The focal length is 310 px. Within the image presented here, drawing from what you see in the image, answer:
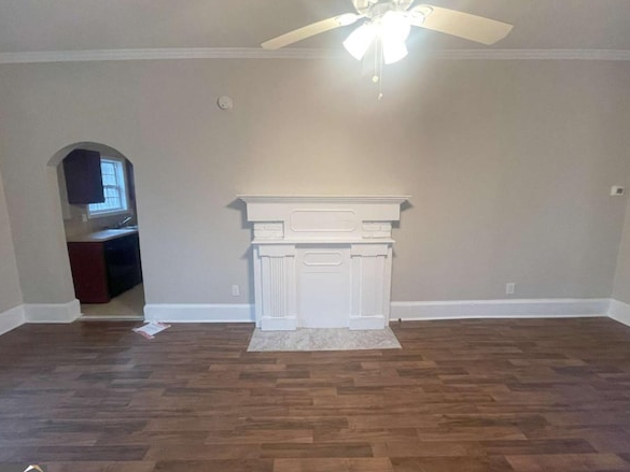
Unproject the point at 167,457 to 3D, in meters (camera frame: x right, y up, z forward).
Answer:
(-0.81, -1.21, 1.72)

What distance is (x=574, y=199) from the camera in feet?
10.6

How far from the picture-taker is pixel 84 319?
3413 millimetres

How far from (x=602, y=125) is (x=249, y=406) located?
13.5 ft

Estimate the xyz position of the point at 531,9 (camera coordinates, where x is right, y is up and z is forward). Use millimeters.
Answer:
(1586, 1667, 2278)

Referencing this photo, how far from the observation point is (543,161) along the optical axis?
318 cm

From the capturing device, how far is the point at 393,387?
7.52ft

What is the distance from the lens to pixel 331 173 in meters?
3.13

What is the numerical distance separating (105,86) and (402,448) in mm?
3833

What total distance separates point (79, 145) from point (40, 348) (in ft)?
6.50

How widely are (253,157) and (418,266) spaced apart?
2.04 m

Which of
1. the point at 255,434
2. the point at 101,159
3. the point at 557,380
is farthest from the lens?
the point at 101,159

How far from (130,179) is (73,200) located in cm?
148

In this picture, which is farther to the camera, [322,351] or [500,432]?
[322,351]

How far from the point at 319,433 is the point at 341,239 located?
168 cm

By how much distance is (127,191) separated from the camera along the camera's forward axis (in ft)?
17.4

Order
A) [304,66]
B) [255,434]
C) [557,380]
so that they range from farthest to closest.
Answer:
[304,66], [557,380], [255,434]

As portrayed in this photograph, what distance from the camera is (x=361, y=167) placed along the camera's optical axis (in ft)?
10.3

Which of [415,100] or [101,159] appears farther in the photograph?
[101,159]

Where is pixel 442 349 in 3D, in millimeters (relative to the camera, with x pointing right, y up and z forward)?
(1128, -1013, 2797)

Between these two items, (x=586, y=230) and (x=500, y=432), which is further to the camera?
(x=586, y=230)

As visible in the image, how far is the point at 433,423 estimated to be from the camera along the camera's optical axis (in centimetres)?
196

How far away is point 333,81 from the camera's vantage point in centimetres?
298
